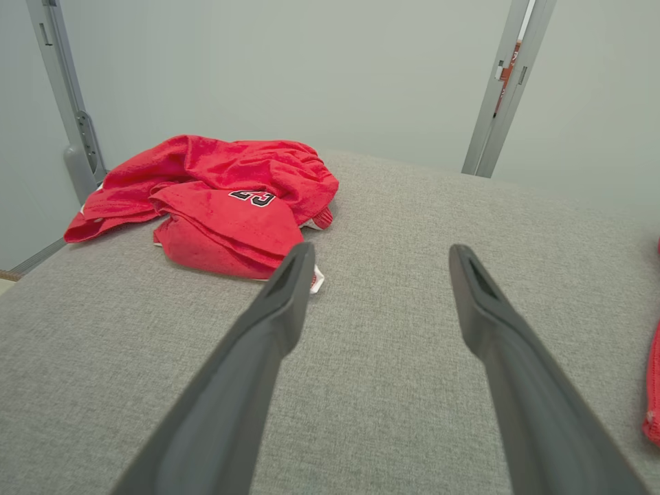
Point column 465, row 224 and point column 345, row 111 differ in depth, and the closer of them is point column 465, row 224.
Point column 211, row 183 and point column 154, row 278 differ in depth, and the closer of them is point column 154, row 278.
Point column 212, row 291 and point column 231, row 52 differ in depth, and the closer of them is point column 212, row 291.
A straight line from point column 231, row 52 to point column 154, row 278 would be six hundred seventy-one millimetres long.
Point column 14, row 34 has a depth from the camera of five hundred fifty-two millimetres.
